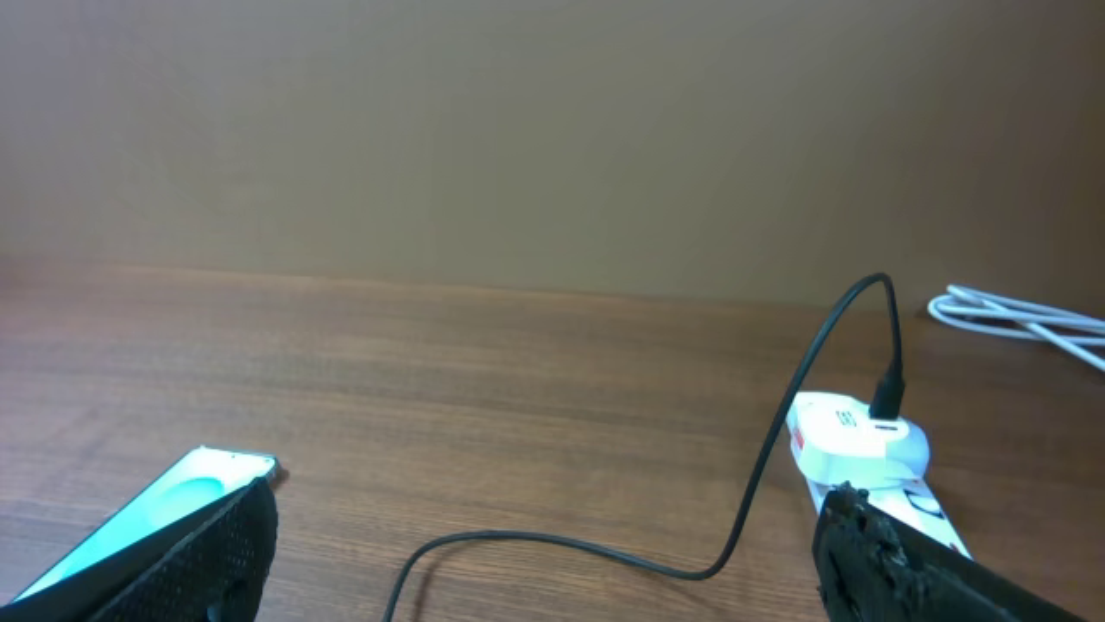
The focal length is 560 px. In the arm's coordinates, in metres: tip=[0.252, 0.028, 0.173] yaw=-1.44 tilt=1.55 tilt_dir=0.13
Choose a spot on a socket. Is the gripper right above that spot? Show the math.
Socket: at (858, 439)
Spot straight below the gripper: below the picture
Gap right in the picture ≈ 0.182 m
Gap up in the picture ≈ 0.190 m
Picture right, in the arm's axes = (cos(yaw), sin(yaw)) = (cos(-1.44), sin(-1.44)) = (0.130, -0.991)
Picture up, in the arm's axes = (-sin(yaw), cos(yaw)) = (0.991, 0.130)
Move = gap right * picture right + gap up * picture up = 0.182 * (0.130, -0.991) + 0.190 * (0.991, 0.130) = (0.212, -0.156) m
Goal = tip + move = (0.252, 0.028) + (0.212, -0.156) = (0.464, -0.128) m
Distance to move = sqrt(0.212^2 + (-0.156)^2) = 0.263 m
Lined up (within 0.02 m)? 0.263 >= 0.02, so no
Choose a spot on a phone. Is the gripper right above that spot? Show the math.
Phone: at (173, 493)
Spot straight below the gripper: below the picture
Gap right in the picture ≈ -0.232 m
Gap up in the picture ≈ 0.193 m
Picture right, in the arm's axes = (cos(yaw), sin(yaw)) = (cos(-1.44), sin(-1.44)) = (0.130, -0.991)
Picture up, in the arm's axes = (-sin(yaw), cos(yaw)) = (0.991, 0.130)
Move = gap right * picture right + gap up * picture up = -0.232 * (0.130, -0.991) + 0.193 * (0.991, 0.130) = (0.161, 0.255) m
Goal = tip + move = (0.252, 0.028) + (0.161, 0.255) = (0.413, 0.283) m
Distance to move = sqrt(0.161^2 + 0.255^2) = 0.302 m
Lined up (within 0.02 m)? 0.302 >= 0.02, so no
